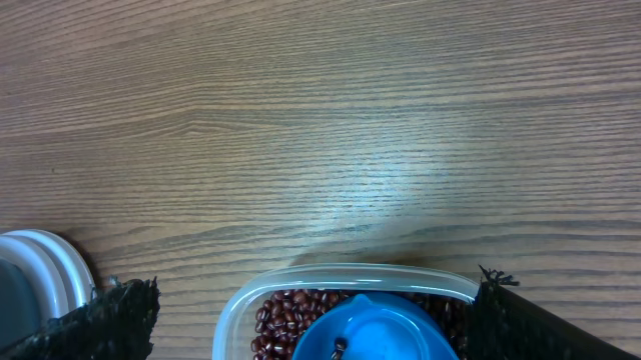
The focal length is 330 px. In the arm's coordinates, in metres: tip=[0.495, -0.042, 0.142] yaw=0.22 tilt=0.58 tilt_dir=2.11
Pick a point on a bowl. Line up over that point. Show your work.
Bowl: at (346, 276)
Where the gripper would land: (348, 263)
Offset right in the image ≈ 0.000 m
Offset up in the image ≈ -0.006 m
Image right, in the arm's axes = (cos(yaw), sin(yaw)) = (cos(0.22), sin(0.22)) = (0.976, 0.218)
Image up, in the arm's axes = (-sin(yaw), cos(yaw)) = (-0.218, 0.976)
Move = offset right × image right + offset up × image up = 0.000 × (0.976, 0.218) + (-0.006) × (-0.218, 0.976) = (0.001, -0.006) m
Target = tip + move = (0.495, -0.042) + (0.001, -0.006) = (0.496, -0.048) m
Length of the move = √(0.001² + (-0.006)²) = 0.006 m
Lined up already (within 0.02 m)? 0.006 < 0.02, so yes
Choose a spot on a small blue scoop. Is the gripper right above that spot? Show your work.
Small blue scoop: at (391, 331)
Where the gripper would land: (348, 263)
Offset right in the image ≈ 0.021 m
Offset up in the image ≈ -0.034 m
Image right, in the arm's axes = (cos(yaw), sin(yaw)) = (cos(0.22), sin(0.22)) = (0.976, 0.218)
Image up, in the arm's axes = (-sin(yaw), cos(yaw)) = (-0.218, 0.976)
Move = offset right × image right + offset up × image up = 0.021 × (0.976, 0.218) + (-0.034) × (-0.218, 0.976) = (0.028, -0.029) m
Target = tip + move = (0.495, -0.042) + (0.028, -0.029) = (0.523, -0.071) m
Length of the move = √(0.028² + (-0.029)²) = 0.040 m
Lined up (within 0.02 m)? 0.040 ≥ 0.02, so no
